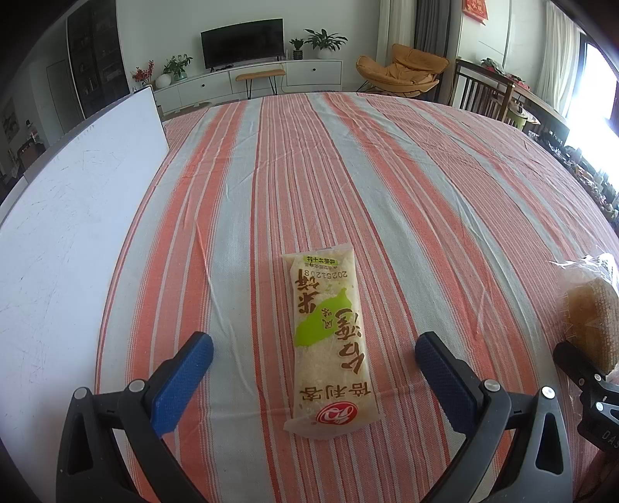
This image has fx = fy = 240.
Query: Give the depth of the spot at (356, 291) relative to the camera.
Result: 11.5 cm
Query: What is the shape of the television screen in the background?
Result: Rectangular
Query: What's the 3D distance the spot at (396, 211) to the long rice cracker packet located at (325, 310)?
Result: 10.5 cm
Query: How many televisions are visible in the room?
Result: There is one television visible in the room.
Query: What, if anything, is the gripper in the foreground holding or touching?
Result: Nothing; its jaws are open.
